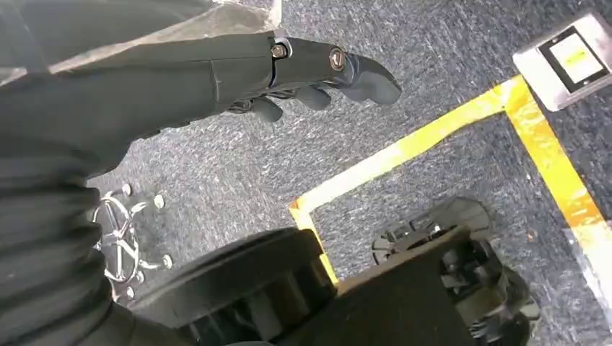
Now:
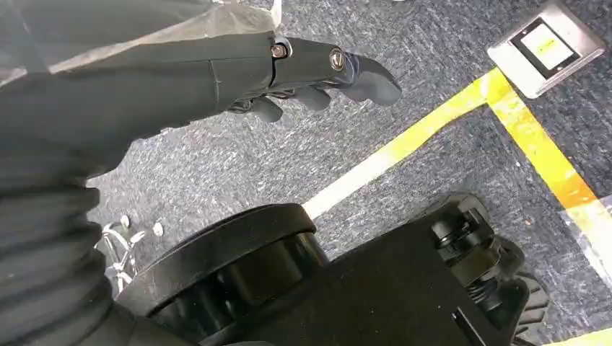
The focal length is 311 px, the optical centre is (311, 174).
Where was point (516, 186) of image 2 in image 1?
[523, 198]
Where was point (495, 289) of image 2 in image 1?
[497, 325]
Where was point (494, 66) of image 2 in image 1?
[518, 73]
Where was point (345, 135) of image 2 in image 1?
[355, 128]
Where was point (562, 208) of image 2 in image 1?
[567, 226]
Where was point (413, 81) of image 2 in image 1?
[431, 79]
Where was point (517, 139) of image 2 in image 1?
[530, 151]
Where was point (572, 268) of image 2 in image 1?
[569, 285]
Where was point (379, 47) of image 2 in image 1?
[399, 40]
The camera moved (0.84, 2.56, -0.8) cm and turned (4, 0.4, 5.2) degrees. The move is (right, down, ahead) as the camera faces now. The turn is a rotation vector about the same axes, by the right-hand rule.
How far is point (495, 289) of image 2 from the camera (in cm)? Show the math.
Same point in image 1: (497, 325)
Lens distortion: small
Without the rotation = (497, 325) rotated by (-4, -0.4, -5.2) degrees = (515, 334)
Parallax in y = 334 - 289 = 45 px
Pixels from centre = 334 - 174 = 160 px
Depth = (focal length * move down - pixels from centre * move ahead) / parallax = (311 * 2.56 - 160 * (-0.8)) / 45 = (796.16 - (-128)) / 45 = 924.16 / 45 = 20.5 cm
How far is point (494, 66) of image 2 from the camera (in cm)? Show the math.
Same point in image 1: (518, 73)
Lens distortion: small
Without the rotation = (518, 73) rotated by (-4, -0.4, -5.2) degrees = (502, 79)
Parallax in y = 79 - 66 = 13 px
Pixels from centre = 79 - 174 = -95 px
Depth = (focal length * move down - pixels from centre * move ahead) / parallax = (311 * 2.56 - (-95) * (-0.8)) / 13 = (796.16 - 76) / 13 = 720.16 / 13 = 55.4 cm
